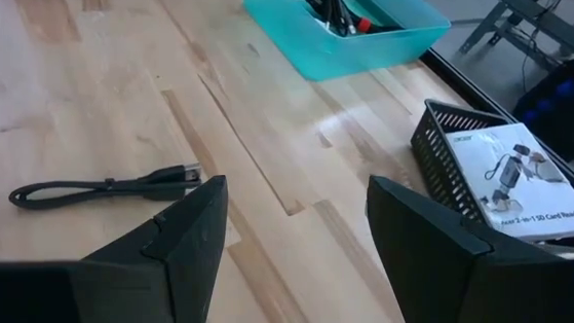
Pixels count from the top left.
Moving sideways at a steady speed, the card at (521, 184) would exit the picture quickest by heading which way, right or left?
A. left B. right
B.
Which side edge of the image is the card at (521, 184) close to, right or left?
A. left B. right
B.
